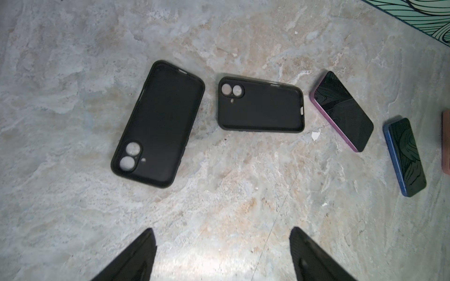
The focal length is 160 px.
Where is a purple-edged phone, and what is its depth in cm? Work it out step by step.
Location: (331, 98)
Endpoints: (319, 83), (367, 140)
Apparent size = √((367 − 319)² + (140 − 83)²) = 75 px
Actual size ≈ 14.4 cm
Distance = focal length × actual size / apparent size = 160 × 14.4 / 75 = 30.7 cm
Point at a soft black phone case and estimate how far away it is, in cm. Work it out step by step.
Location: (158, 127)
Endpoints: (138, 181), (183, 70)
Apparent size = √((183 − 138)² + (181 − 70)²) = 120 px
Actual size ≈ 15.1 cm
Distance = focal length × actual size / apparent size = 160 × 15.1 / 120 = 20.1 cm
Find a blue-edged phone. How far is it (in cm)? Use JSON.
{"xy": [399, 136], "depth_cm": 32.6}
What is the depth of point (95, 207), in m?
0.184
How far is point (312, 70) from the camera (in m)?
0.293
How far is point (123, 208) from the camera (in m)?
0.191
